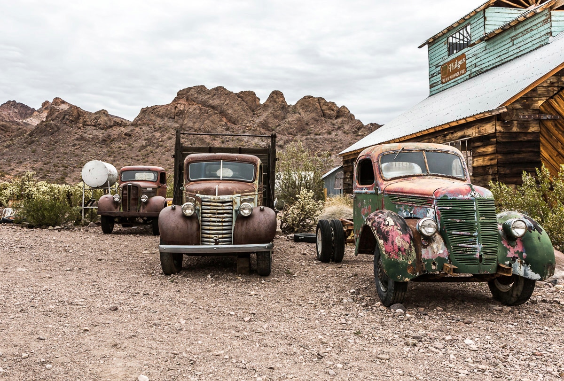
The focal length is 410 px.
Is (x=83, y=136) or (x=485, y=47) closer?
(x=485, y=47)

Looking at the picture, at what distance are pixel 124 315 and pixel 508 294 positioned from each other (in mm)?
4590

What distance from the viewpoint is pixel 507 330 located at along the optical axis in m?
4.26

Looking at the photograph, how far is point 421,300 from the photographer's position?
17.3 feet

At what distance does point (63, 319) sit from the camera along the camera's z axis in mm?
4465

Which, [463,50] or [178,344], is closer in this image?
[178,344]

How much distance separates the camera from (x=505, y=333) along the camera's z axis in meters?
4.16

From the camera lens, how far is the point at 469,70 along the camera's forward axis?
17141 mm

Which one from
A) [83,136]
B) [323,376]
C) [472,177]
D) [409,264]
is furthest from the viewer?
[83,136]

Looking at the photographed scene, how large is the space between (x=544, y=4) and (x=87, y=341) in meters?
16.4

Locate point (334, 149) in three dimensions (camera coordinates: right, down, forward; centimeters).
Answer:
(747, -583, 5847)

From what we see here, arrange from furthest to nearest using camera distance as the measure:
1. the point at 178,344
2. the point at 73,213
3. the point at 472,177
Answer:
the point at 73,213 → the point at 472,177 → the point at 178,344

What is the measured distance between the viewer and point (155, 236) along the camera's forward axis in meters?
11.9

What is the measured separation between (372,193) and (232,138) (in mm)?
52428

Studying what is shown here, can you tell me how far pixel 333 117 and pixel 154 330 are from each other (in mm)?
70630

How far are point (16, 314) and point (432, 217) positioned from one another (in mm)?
4838

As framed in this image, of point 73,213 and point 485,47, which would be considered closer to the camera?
point 73,213

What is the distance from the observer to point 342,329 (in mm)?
4301

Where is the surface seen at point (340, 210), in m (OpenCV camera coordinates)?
(1.99, 0.67, 13.84)

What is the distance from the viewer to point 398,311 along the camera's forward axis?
4.72 m

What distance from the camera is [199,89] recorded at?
259 ft

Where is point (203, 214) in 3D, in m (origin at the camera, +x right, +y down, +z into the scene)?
(-1.25, 0.39, 6.57)

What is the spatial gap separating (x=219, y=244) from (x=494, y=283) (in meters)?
3.88
